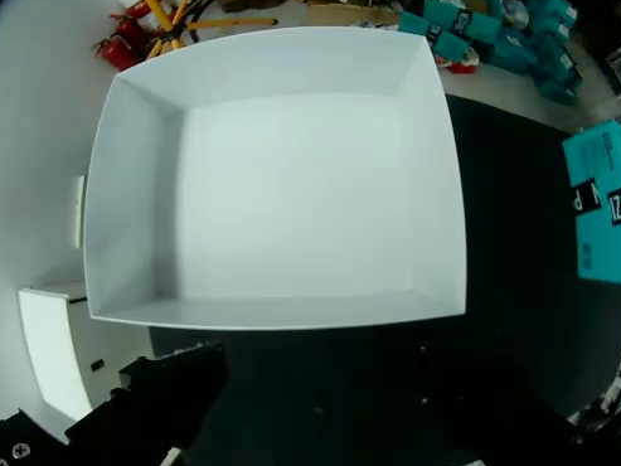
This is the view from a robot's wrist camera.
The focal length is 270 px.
Q1. What's the camera depth reading for the spot at <234, 324>?
[A] 21 cm [B] 40 cm
A1. [A] 21 cm

Q2. Tell me which of the white box at <289, 173> and the spot at <436, 106> is more distant from the lens.
[A] the white box at <289, 173> [B] the spot at <436, 106>
A2. [A] the white box at <289, 173>

Q3. how far is the spot at <436, 106> from the white box at <289, 173> in real life
[A] 6 cm [B] 20 cm [C] 11 cm
A3. [B] 20 cm

